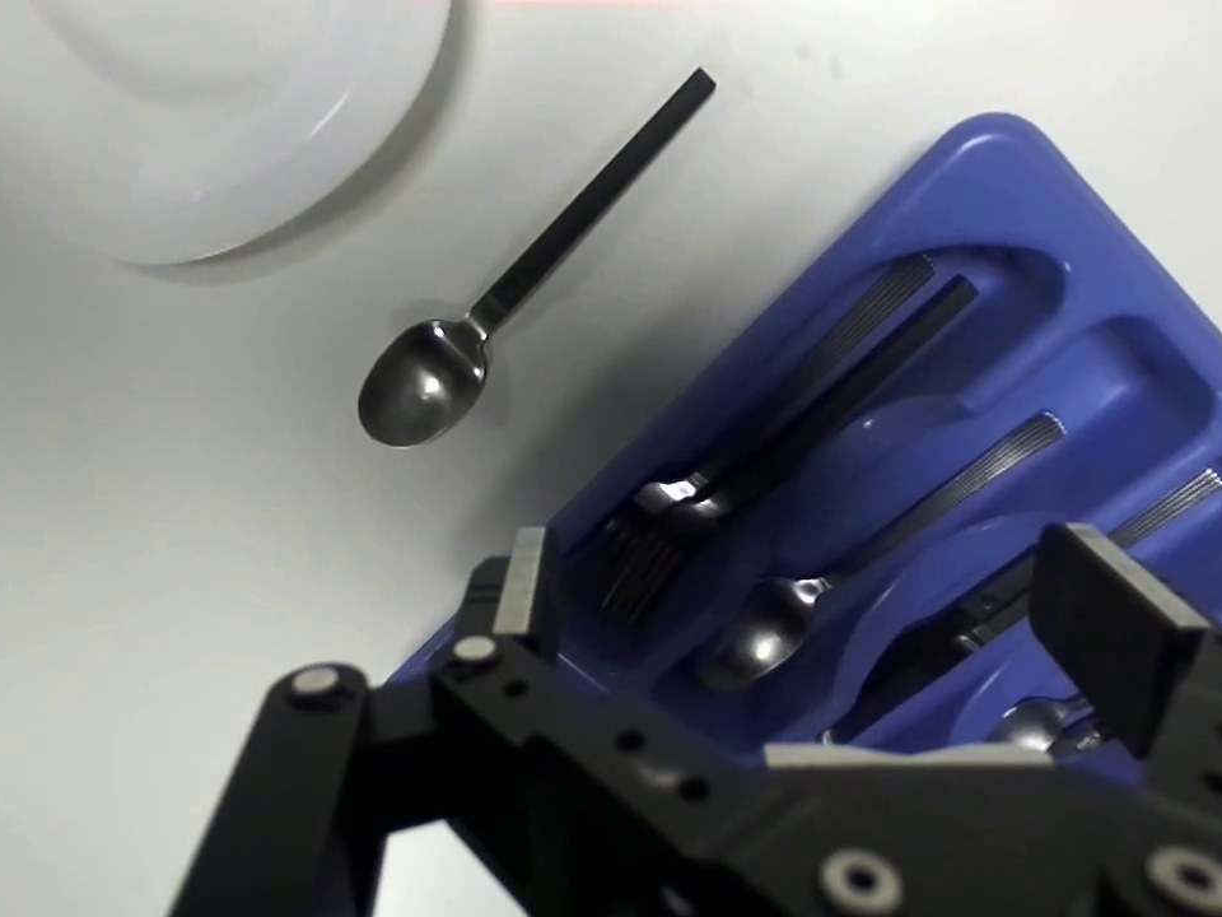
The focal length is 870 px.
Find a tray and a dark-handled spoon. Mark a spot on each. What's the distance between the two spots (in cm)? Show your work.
Tray: at (975, 192), depth: about 27.1 cm
Dark-handled spoon: at (587, 212), depth: about 32.8 cm
Offset across the image: about 12.3 cm
Depth offset = 32.8 - 27.1 = 5.7 cm
Total distance = sqrt(offset across the image^2 + depth offset^2) = sqrt(12.3^2 + 5.7^2) = 13.6 cm
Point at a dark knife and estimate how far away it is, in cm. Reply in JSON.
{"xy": [910, 665], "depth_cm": 39.1}
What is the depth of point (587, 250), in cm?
33.8
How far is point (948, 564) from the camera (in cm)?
36.7
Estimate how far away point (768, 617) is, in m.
0.376
